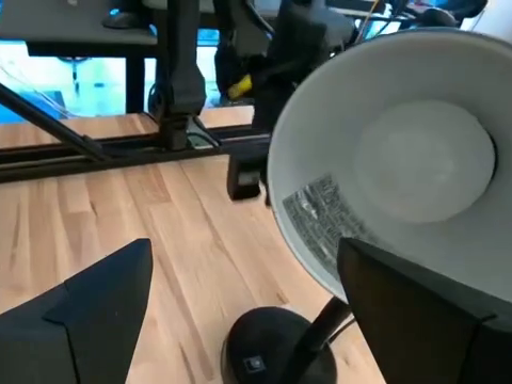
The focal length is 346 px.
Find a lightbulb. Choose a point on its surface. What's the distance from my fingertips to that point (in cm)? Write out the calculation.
Where the fingertips would meet: at (249, 252), depth ~ 10.9 cm
Lightbulb: at (430, 146), depth ~ 17.8 cm
Forward = object depth - fingertip depth = 17.8 - 10.9 = 6.9 cm
Right of the fingertips ~ 10.1 cm
Down from the fingertips ~ -4.3 cm
Distance = sqrt(forward**2 + right**2 + down**2) = sqrt(6.9**2 + 10.1**2 + (-4.3)**2) = 13.0 cm
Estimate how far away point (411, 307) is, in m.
0.072
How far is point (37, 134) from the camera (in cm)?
68.0
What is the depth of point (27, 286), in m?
0.430
